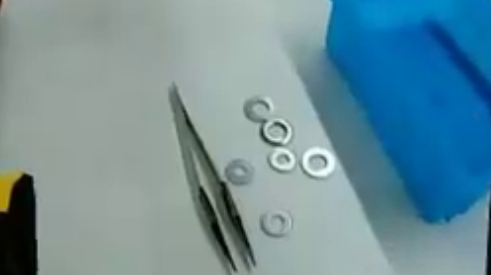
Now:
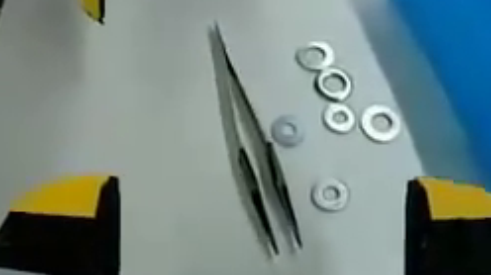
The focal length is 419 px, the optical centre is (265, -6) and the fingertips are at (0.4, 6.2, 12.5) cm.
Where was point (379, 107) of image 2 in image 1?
[316, 149]
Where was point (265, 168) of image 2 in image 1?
[221, 203]
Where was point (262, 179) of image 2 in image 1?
[219, 212]
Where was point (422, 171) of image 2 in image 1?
[359, 199]
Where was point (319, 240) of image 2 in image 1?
[270, 260]
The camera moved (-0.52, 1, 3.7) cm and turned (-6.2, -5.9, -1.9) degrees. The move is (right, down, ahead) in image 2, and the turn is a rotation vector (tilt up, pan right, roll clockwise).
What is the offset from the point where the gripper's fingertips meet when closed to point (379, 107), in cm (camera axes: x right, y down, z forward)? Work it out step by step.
In image 1: (316, 149)
Lens distortion: too large to triangulate
Estimated depth ~ 19.3 cm
Right of the camera ~ 5.5 cm
Down from the camera ~ 5.5 cm
Offset = (right, down, depth) - fingertips = (5.5, 5.5, 19.3) - (0.4, 6.2, 12.5) = (5.1, -0.7, 6.8) cm
Would the fingertips close on that exact spot? no
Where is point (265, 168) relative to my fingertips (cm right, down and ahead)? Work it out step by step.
In image 1: (221, 203)
Lens distortion: too large to triangulate
Estimated depth ~ 16.9 cm
Right of the camera ~ 0.0 cm
Down from the camera ~ 7.5 cm
Offset = (right, down, depth) - fingertips = (0.0, 7.5, 16.9) - (0.4, 6.2, 12.5) = (-0.4, 1.3, 4.4) cm
Would the fingertips close on that exact spot? no
